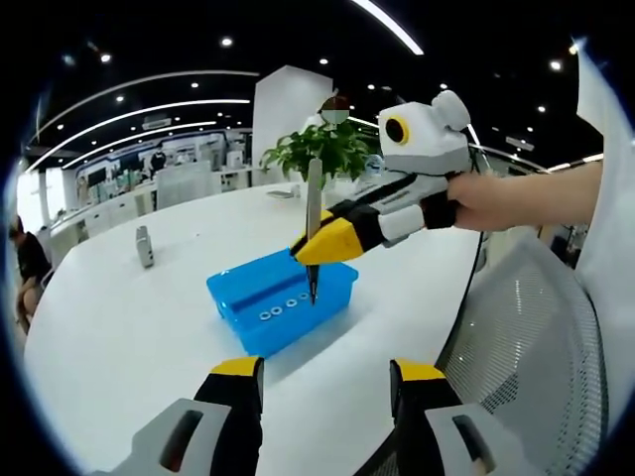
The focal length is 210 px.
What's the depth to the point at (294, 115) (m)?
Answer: 2.312 m
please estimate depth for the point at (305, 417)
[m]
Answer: 0.149 m
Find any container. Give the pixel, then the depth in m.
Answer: (239, 303), 0.271 m
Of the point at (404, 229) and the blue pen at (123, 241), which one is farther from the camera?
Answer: blue pen not visible
